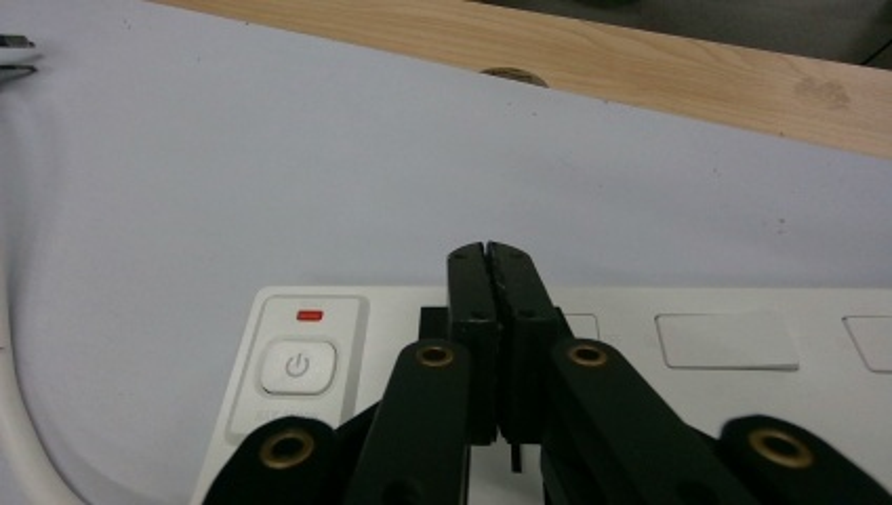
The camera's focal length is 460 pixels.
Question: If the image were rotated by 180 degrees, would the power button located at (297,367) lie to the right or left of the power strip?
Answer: Right

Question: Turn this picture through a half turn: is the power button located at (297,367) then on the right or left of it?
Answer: Right

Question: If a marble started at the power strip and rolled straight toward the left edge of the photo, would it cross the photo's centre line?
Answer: Yes

